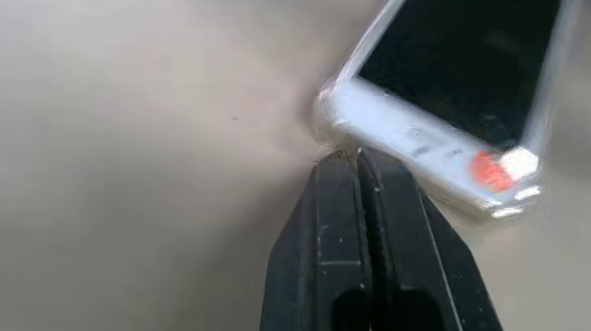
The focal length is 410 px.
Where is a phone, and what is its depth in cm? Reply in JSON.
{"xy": [444, 87], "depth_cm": 11.3}
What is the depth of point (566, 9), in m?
0.14
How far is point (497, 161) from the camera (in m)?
0.10
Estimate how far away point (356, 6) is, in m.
0.13
